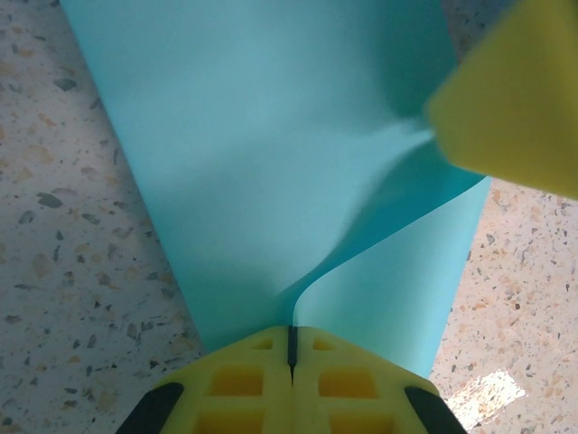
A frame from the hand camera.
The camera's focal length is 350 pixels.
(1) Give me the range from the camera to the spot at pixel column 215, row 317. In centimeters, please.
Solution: 9.0
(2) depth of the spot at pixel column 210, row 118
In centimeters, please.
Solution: 8.6
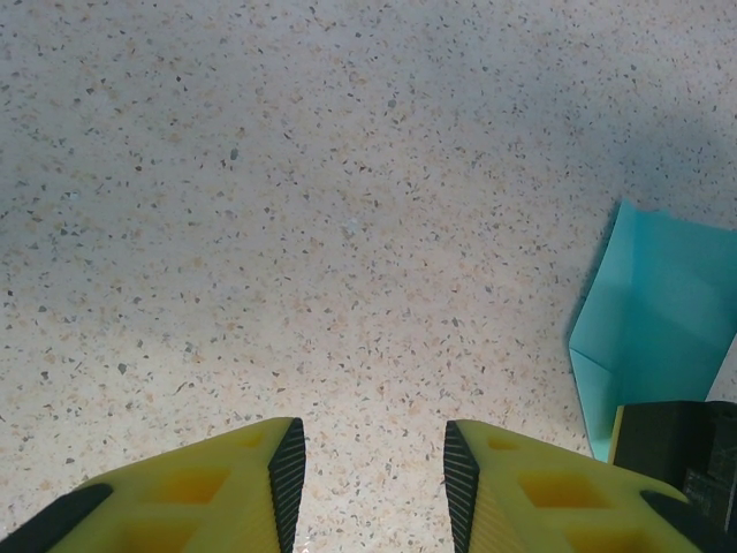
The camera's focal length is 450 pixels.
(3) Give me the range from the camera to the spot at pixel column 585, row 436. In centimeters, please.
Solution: 25.1
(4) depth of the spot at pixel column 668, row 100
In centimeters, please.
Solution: 29.2
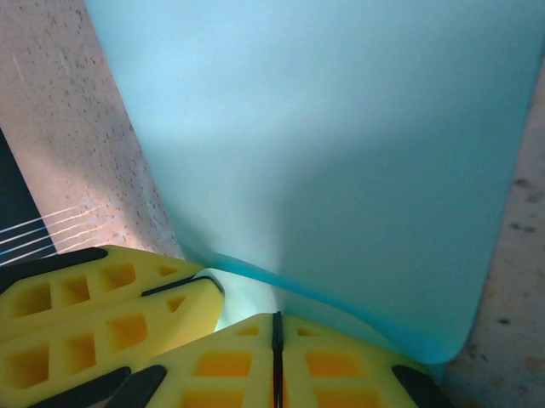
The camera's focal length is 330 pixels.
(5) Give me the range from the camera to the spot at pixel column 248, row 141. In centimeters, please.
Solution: 7.5
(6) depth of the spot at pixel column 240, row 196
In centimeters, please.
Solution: 8.6
